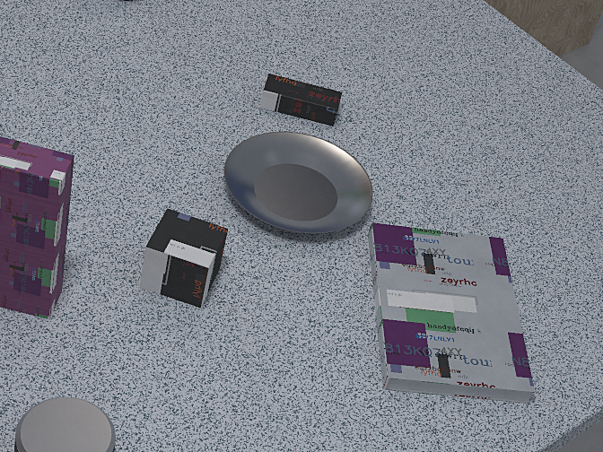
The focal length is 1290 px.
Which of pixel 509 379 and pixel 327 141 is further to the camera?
pixel 327 141

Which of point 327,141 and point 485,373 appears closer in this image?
point 485,373

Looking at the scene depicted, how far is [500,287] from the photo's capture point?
4.495ft

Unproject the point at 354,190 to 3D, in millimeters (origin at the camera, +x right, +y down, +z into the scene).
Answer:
(60, -40, 1448)

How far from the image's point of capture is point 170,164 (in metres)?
1.44

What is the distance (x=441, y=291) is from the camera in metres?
1.35

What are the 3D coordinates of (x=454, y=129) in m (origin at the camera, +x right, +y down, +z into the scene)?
(0.189, -0.119, 1.589)

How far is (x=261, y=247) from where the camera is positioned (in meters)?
1.37

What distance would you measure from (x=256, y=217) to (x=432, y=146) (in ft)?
0.89

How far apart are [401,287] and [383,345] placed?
0.09m

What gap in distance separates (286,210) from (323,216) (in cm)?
4.1

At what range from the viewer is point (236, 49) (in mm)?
1623

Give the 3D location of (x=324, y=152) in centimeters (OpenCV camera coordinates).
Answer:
(2.6, -8.5, 148.4)

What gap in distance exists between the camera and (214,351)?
1254 millimetres

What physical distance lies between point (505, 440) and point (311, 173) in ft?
1.30

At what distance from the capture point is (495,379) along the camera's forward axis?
4.172ft

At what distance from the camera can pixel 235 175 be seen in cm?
142.5

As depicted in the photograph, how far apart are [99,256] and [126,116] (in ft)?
0.76

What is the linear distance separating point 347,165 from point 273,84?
148mm

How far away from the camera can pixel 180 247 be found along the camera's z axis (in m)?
1.26
